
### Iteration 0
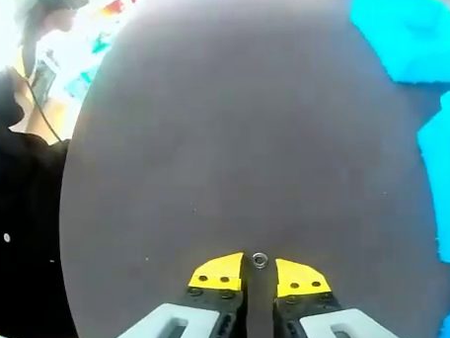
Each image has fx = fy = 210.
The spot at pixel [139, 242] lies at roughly 14.3 centimetres from the camera.
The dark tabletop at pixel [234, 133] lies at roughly 14.9 centimetres from the camera.

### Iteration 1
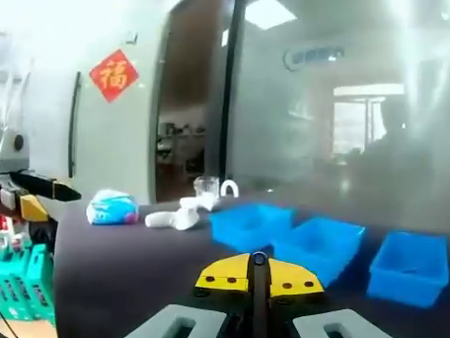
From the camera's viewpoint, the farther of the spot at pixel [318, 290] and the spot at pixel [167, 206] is the spot at pixel [167, 206].

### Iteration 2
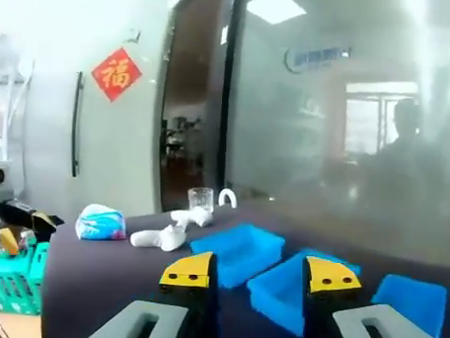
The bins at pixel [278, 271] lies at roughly 31.3 centimetres from the camera.

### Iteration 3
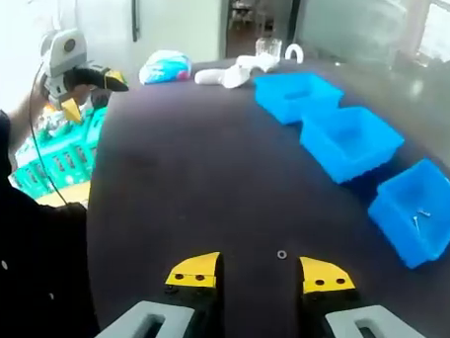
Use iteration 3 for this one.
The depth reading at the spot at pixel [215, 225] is 23.5 centimetres.
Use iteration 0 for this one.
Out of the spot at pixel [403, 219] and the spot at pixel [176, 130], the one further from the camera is the spot at pixel [176, 130].
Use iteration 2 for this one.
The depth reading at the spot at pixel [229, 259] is 42.1 centimetres.
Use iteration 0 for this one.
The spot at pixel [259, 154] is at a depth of 13.9 centimetres.
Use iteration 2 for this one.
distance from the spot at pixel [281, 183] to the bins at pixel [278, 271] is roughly 38.4 centimetres
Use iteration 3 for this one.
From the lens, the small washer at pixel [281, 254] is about 20.5 centimetres away.
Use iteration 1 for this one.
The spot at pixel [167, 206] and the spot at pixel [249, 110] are 48.5 centimetres apart.
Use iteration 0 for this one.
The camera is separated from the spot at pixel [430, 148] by 9.6 centimetres.
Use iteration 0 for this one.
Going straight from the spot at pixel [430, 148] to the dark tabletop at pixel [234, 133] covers 14.9 centimetres.
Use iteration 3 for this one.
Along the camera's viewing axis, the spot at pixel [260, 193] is 26.4 centimetres out.
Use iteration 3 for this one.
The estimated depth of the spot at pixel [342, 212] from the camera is 23.4 centimetres.
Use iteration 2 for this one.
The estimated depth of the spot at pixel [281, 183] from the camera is 66.1 centimetres.
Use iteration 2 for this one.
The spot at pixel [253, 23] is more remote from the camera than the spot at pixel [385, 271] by 39.9 centimetres.
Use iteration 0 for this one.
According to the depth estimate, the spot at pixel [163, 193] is 14.9 centimetres from the camera.
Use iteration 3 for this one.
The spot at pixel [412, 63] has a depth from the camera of 31.1 centimetres.
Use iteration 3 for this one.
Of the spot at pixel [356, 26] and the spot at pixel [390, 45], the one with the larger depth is the spot at pixel [356, 26].
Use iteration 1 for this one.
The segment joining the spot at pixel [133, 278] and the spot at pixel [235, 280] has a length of 27.4 centimetres.
